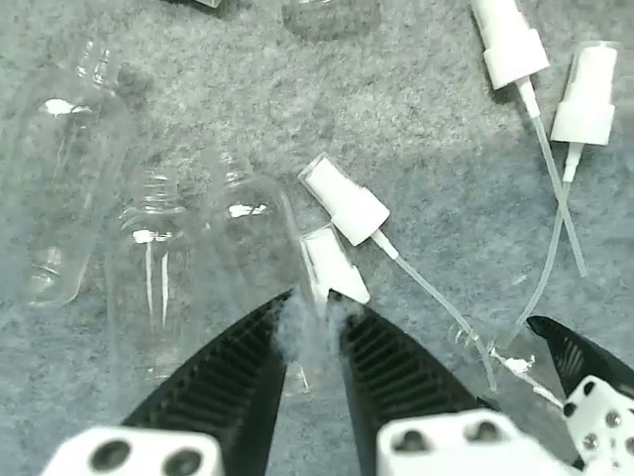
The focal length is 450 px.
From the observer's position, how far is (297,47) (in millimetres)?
203

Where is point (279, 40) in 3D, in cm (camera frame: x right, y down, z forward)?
(-1.7, -8.9, 20.2)

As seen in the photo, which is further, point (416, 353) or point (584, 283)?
point (584, 283)

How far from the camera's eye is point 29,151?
209mm

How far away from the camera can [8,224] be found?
0.708ft

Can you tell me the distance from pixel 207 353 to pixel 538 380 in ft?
0.66

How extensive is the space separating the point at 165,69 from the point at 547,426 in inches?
10.51

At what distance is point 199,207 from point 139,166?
0.110 ft

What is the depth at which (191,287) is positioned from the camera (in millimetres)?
224

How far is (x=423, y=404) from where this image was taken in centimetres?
8.9

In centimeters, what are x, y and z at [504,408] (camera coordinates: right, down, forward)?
(10.1, 9.2, 24.1)

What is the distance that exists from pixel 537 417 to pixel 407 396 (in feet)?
0.63

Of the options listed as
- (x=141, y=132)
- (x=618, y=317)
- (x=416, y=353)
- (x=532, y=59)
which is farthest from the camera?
(x=618, y=317)

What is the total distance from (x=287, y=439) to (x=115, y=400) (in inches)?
3.66

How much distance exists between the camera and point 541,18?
0.20 m

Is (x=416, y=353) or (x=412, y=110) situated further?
(x=412, y=110)

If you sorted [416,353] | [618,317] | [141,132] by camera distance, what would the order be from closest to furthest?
[416,353] < [141,132] < [618,317]

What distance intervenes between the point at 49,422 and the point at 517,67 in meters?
0.29

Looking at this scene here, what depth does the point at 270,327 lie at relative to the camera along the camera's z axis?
0.12 meters

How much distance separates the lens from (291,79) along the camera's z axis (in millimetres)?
205

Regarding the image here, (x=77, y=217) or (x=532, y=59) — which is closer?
(x=532, y=59)

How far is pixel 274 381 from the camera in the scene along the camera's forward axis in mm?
115

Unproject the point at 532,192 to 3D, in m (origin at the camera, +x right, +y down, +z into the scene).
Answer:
(0.105, -0.021, 0.218)
